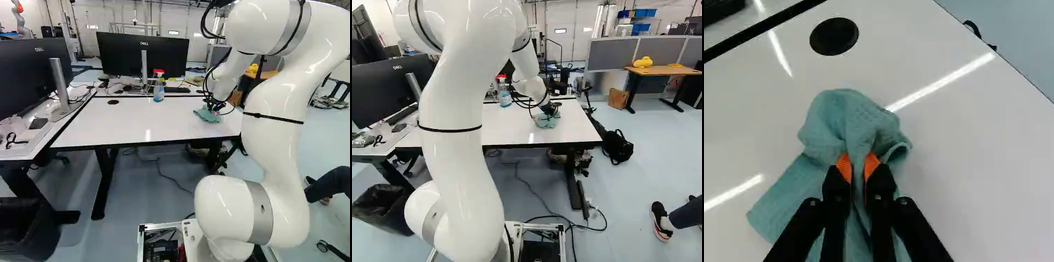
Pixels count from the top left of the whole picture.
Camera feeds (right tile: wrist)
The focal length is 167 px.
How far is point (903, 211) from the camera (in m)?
0.115
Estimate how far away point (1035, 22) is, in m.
1.157
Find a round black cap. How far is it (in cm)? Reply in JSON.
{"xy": [833, 37], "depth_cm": 29.6}
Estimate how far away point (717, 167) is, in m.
0.238
